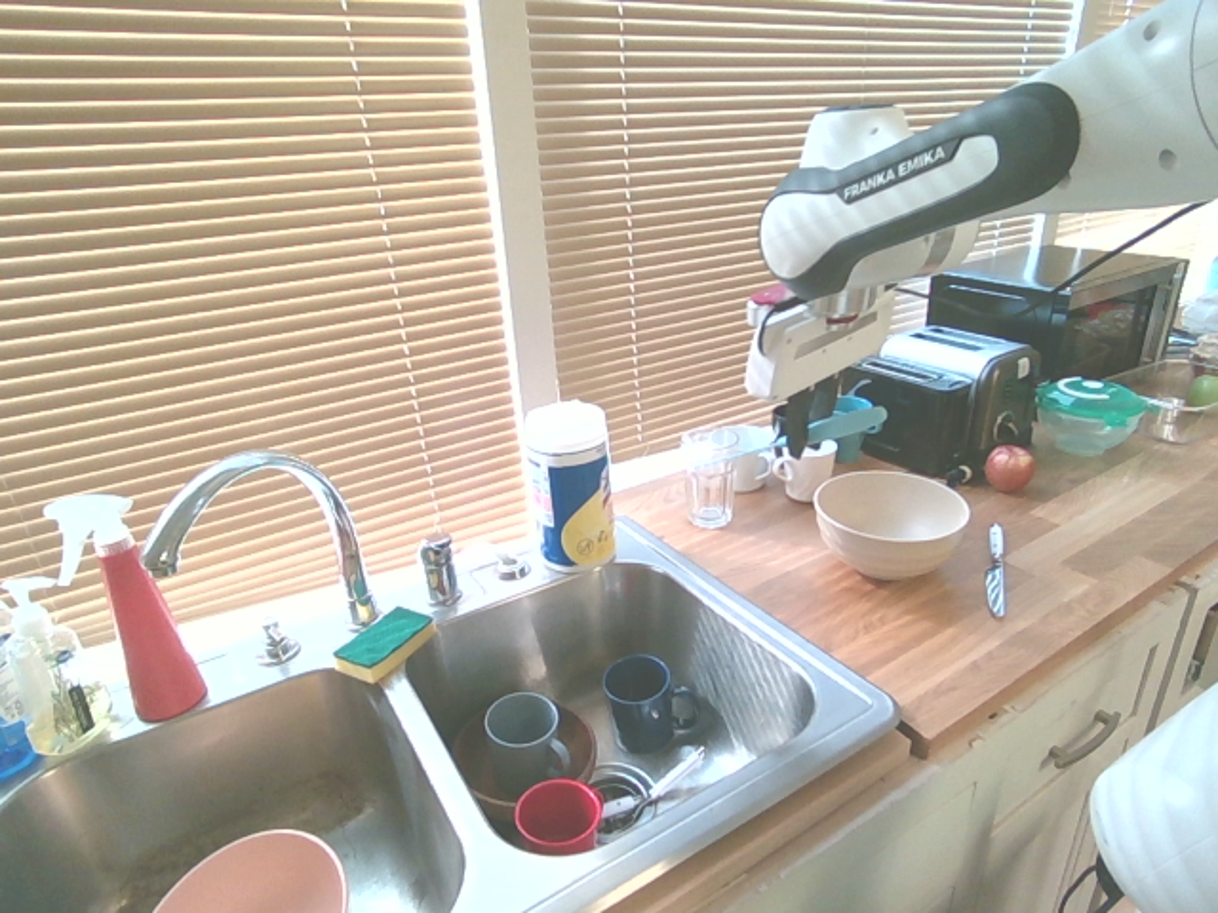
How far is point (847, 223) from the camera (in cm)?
52.6
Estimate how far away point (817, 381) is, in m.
0.77
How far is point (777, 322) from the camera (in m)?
0.70
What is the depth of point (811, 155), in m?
0.65
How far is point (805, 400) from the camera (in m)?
0.77
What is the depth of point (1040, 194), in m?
0.43
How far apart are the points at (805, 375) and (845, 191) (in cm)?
24.4
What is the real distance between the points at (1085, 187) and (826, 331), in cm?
32.6
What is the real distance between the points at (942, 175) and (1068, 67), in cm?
7.9
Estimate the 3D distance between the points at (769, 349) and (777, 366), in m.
0.02
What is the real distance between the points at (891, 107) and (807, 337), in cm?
20.5
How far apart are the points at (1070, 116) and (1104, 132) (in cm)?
1.9
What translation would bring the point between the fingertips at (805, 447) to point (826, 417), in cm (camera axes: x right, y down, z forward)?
1.7, -3.3, -2.1
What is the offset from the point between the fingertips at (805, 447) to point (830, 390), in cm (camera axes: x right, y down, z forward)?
1.6, -6.0, -3.8
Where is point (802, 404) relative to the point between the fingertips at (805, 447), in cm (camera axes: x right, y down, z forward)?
-1.9, -4.5, -5.6
